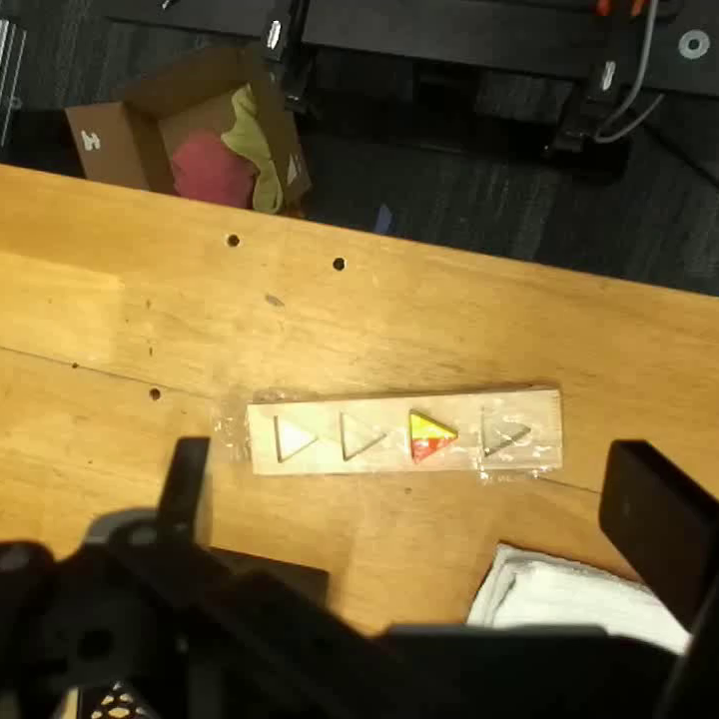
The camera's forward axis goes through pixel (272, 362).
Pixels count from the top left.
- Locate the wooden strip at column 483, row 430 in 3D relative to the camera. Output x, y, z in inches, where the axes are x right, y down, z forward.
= [5.7, 1.8, 19.8]
